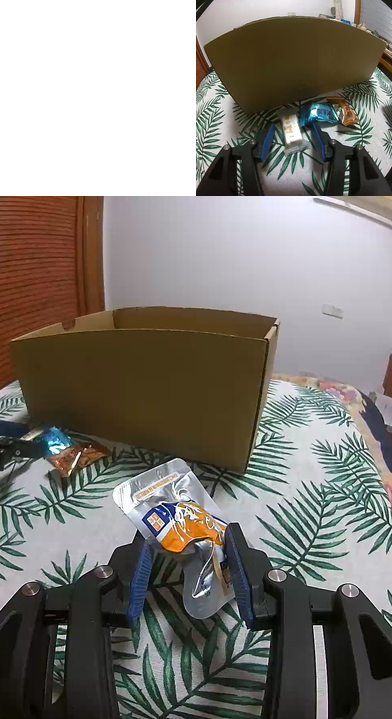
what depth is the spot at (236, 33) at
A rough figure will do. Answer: 5 cm
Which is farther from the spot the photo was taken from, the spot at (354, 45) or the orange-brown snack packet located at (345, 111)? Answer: The orange-brown snack packet located at (345, 111)
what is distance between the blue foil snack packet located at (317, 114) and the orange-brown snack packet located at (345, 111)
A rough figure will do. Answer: 5 cm
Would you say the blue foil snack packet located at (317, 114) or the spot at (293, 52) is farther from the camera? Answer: The blue foil snack packet located at (317, 114)
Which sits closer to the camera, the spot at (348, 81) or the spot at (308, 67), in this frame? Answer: The spot at (308, 67)
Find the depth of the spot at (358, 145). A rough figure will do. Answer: 6 cm
